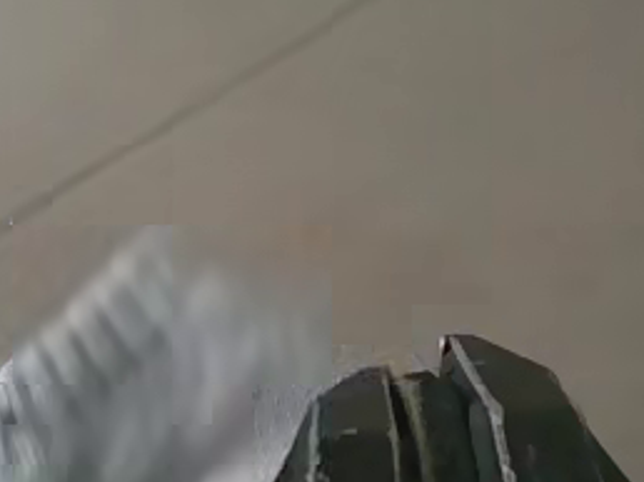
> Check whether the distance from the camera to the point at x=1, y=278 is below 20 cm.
yep
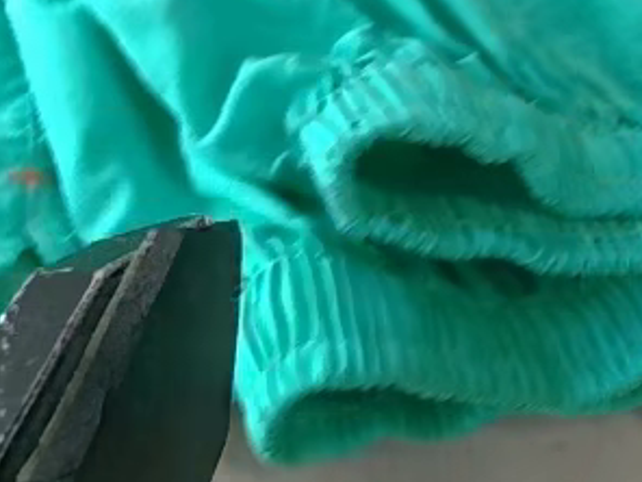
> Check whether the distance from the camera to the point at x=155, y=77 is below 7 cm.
nope
